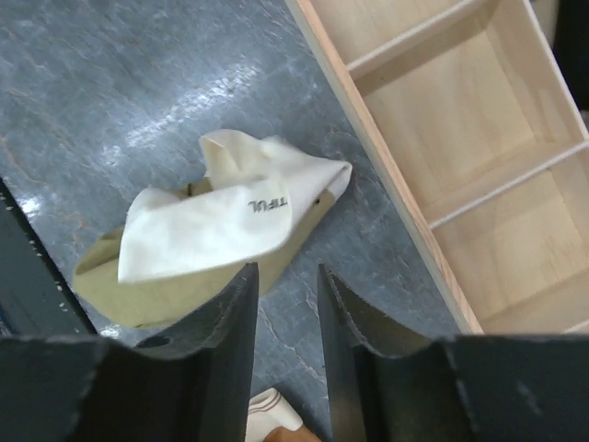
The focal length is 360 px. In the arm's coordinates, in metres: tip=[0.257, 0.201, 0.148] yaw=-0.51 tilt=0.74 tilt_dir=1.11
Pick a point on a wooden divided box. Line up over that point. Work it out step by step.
Wooden divided box: pixel (451, 89)
Spot straight below the gripper: (296, 225)
Gap right in the picture ~ 0.112 m
Gap up in the picture ~ 0.101 m
Picture right, in the arm's axes = (cos(yaw), sin(yaw)) = (cos(-0.51), sin(-0.51)) = (0.873, -0.488)
Picture up, in the arm's axes = (-sin(yaw), cos(yaw)) = (0.488, 0.873)
Move = gap right * picture right + gap up * picture up = 0.112 * (0.873, -0.488) + 0.101 * (0.488, 0.873) = (0.147, 0.034) m
Goal = tip + move = (0.257, 0.201) + (0.147, 0.034) = (0.404, 0.235) m
Length of the move = sqrt(0.147**2 + 0.034**2) = 0.151 m
Already lined up (within 0.02 m)? 0.151 >= 0.02, so no
